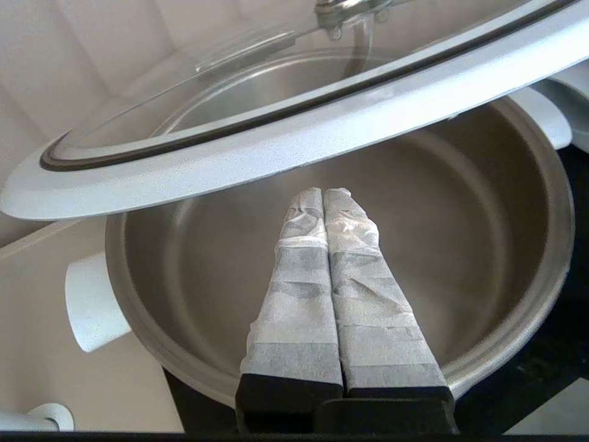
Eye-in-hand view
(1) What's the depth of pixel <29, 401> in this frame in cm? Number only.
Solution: 33.3
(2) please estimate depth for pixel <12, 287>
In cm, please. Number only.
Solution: 40.7
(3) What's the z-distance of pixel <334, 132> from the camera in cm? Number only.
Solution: 11.7
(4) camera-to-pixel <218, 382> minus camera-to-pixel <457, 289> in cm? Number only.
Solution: -10.4
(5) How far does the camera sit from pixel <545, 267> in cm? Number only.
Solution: 23.3
